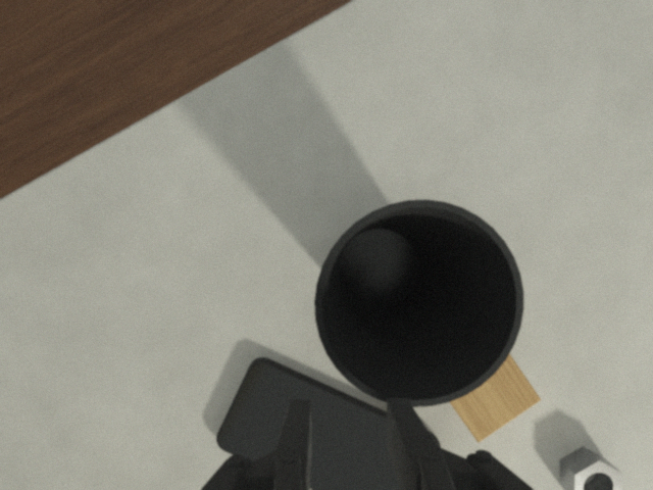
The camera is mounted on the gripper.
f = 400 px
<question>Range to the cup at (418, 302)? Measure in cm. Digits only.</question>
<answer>24.6</answer>
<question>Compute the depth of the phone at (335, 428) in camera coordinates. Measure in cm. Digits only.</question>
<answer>26.8</answer>
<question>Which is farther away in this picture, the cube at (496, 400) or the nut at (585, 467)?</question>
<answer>nut</answer>
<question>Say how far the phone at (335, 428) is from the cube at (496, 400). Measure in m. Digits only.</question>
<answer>0.105</answer>
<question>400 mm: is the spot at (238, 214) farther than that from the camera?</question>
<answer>no</answer>
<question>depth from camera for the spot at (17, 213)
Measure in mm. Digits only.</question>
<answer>261</answer>
